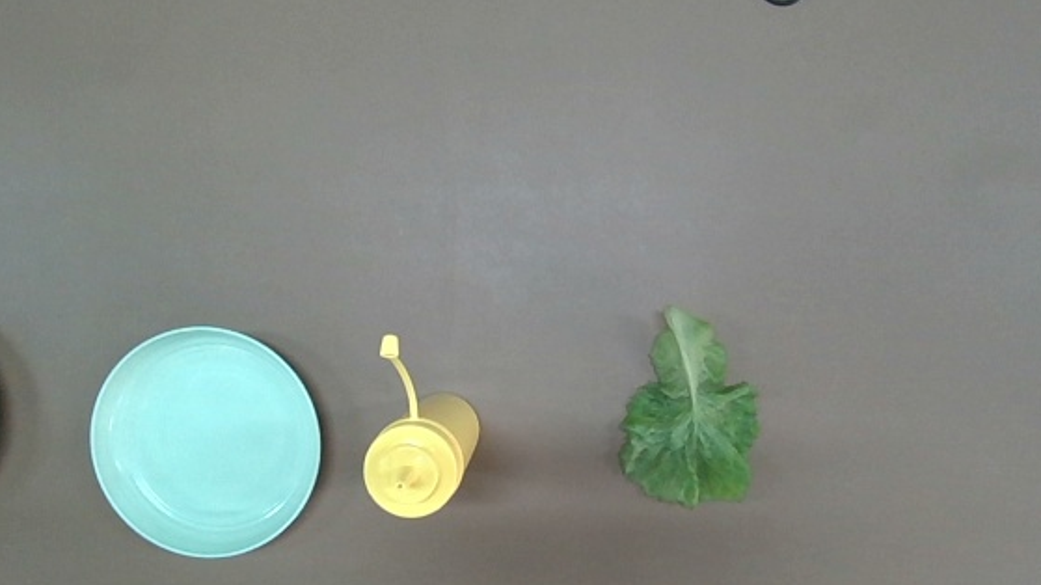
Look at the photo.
For someone standing behind the camera and looking the same way, is the lettuce near (x=691, y=427) to their right or left?
1: left
2: right
-> 2: right
Which direction of camera yaw, left or right, would bring the plate near (x=203, y=423) closer to the middle of the image?
1: right
2: left
-> 2: left
On a slide of this picture viewed from its printed side, which way from the yellow bottle near (x=414, y=464) is the lettuce near (x=691, y=427), right or left?
1: right
2: left
-> 1: right
